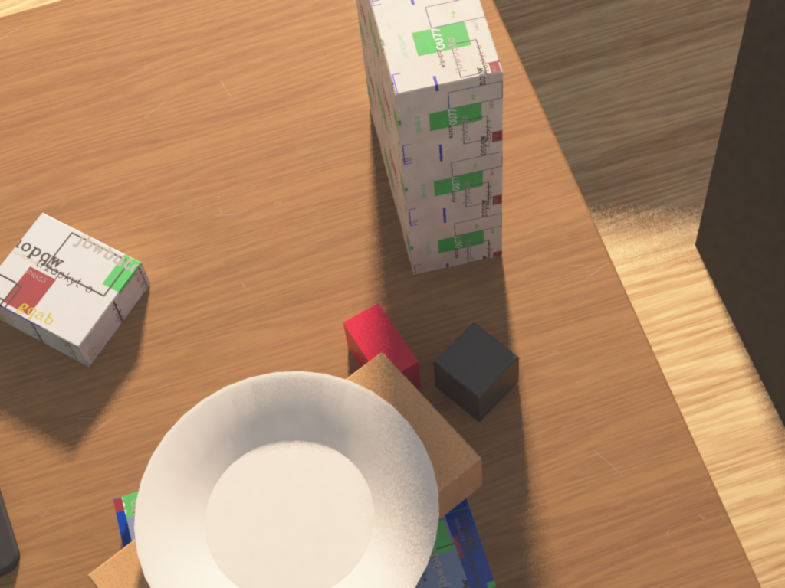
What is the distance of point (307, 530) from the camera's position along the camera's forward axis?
84.3 centimetres

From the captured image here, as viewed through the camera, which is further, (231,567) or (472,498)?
(472,498)

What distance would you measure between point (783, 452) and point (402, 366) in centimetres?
92.2

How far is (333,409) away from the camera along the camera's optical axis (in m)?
0.869

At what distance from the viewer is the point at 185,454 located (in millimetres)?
860

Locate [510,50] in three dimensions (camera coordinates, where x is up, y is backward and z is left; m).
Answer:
(0.181, -1.110, -0.087)

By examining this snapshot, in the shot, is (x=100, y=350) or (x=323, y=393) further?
(x=100, y=350)

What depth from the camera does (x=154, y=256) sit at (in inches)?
41.08

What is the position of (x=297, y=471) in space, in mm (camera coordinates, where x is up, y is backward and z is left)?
(-102, -861, 55)

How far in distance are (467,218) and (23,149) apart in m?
0.345

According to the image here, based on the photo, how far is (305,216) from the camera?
41.41 inches

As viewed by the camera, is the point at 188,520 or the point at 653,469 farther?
the point at 653,469

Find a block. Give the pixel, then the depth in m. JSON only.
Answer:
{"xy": [379, 338], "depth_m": 0.960}

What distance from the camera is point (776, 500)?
1715 mm

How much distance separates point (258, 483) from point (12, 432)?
0.705 feet

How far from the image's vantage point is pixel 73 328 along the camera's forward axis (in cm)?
98.6

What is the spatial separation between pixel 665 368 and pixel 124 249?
3.028 feet

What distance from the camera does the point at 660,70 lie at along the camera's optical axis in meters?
2.015
